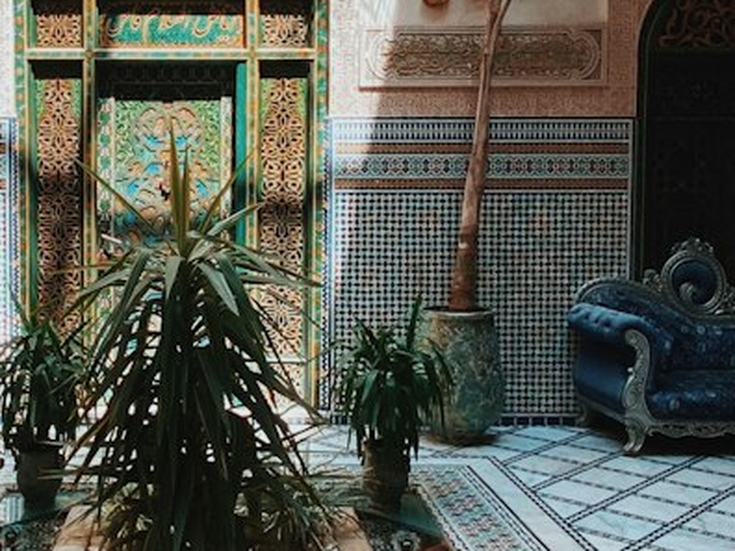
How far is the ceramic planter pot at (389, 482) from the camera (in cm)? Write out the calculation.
Endpoints: (386, 442), (386, 515)
True size: about 26.3 cm
Size in the image = 515 - 442 = 73 px
Focal length: about 1240 px
Distance = focal length * true size / size in the image = 1240 * 26.3 / 73 = 446.7 cm
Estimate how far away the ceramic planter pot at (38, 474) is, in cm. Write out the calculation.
Endpoints: (37, 441), (37, 515)
True size: about 26.3 cm
Size in the image = 515 - 441 = 74 px
Distance = focal length * true size / size in the image = 1240 * 26.3 / 74 = 440.7 cm
